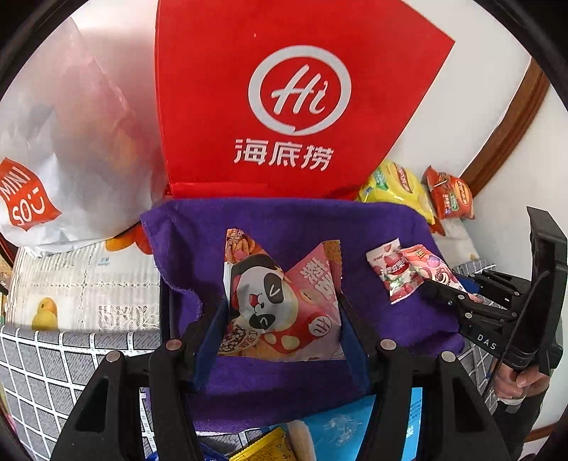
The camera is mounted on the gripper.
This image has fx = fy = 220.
spatial distance the purple cloth-lined box at pixel (284, 220) to the red Hi paper bag at pixel (291, 99) = 5.2in
the small strawberry packet at pixel (392, 273) depth from viewpoint = 9.3in
the pink panda snack bag at pixel (280, 301) depth (from camera) = 4.0in
measured depth of the purple cloth-lined box at pixel (284, 220) = 9.6in
depth at the red Hi paper bag at pixel (291, 99) = 5.7in
the small strawberry packet at pixel (392, 273) to point (405, 269) dist = 0.8in
3D dist the pink panda snack bag at pixel (280, 301) to point (197, 118) = 5.9in
deeper of point (150, 122) and point (197, 118) = point (150, 122)
